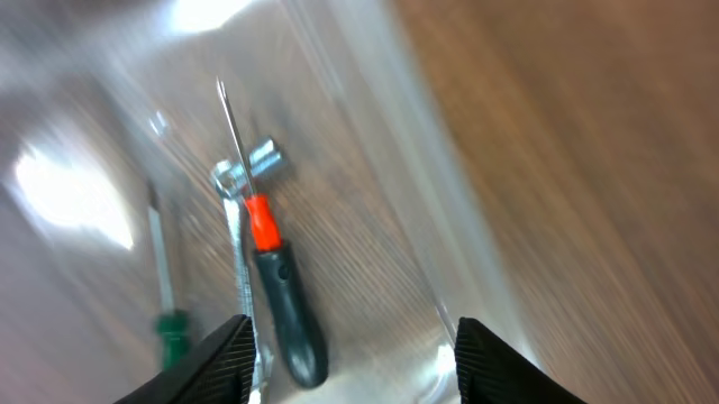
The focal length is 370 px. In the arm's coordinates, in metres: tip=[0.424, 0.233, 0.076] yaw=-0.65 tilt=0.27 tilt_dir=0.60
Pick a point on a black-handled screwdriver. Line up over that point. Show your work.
Black-handled screwdriver: at (300, 340)
Where the gripper would land: (341, 239)
Error right in the image ≈ -0.021 m
Error up in the image ≈ -0.048 m
Image right, in the arm's axes = (cos(yaw), sin(yaw)) = (cos(-0.65), sin(-0.65)) = (0.796, -0.605)
Image up, in the arm's axes = (-sin(yaw), cos(yaw)) = (0.605, 0.796)
Move = error right * image right + error up * image up = -0.021 * (0.796, -0.605) + (-0.048) * (0.605, 0.796) = (-0.046, -0.026) m
Target = tip + move = (0.424, 0.233) + (-0.046, -0.026) = (0.378, 0.207) m
Distance to move = sqrt((-0.046)^2 + (-0.026)^2) = 0.053 m
Lined up before moving (within 0.02 m)? 0.053 >= 0.02, so no
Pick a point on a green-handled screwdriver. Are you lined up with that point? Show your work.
Green-handled screwdriver: at (173, 320)
Where the gripper would land: (341, 239)
Error right in the image ≈ -0.086 m
Error up in the image ≈ -0.041 m
Image right, in the arm's axes = (cos(yaw), sin(yaw)) = (cos(-0.65), sin(-0.65)) = (0.796, -0.605)
Image up, in the arm's axes = (-sin(yaw), cos(yaw)) = (0.605, 0.796)
Move = error right * image right + error up * image up = -0.086 * (0.796, -0.605) + (-0.041) * (0.605, 0.796) = (-0.093, 0.019) m
Target = tip + move = (0.424, 0.233) + (-0.093, 0.019) = (0.331, 0.252) m
Distance to move = sqrt((-0.093)^2 + 0.019^2) = 0.095 m
Lined up (within 0.02 m)? 0.095 >= 0.02, so no
